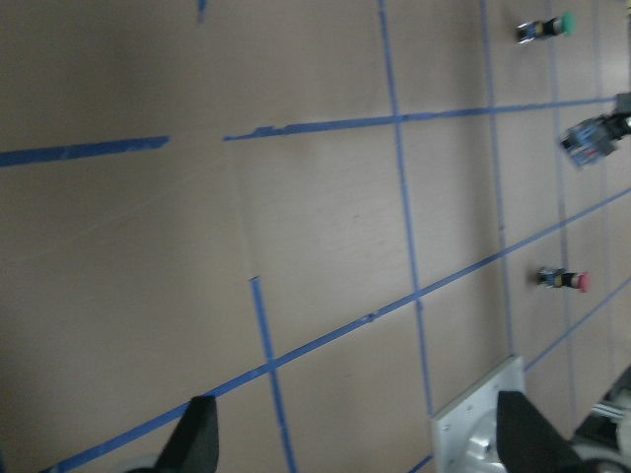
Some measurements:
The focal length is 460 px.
viewer distance to the surface at x=294, y=375 - 50 centimetres
farther item, the surface at x=165, y=342 vs the surface at x=557, y=388 - the surface at x=557, y=388
the surface at x=104, y=67 depth from viewpoint - 36 centimetres
camera depth of the surface at x=183, y=340 - 42 centimetres
dist the surface at x=309, y=129 to the surface at x=104, y=67 - 21 centimetres
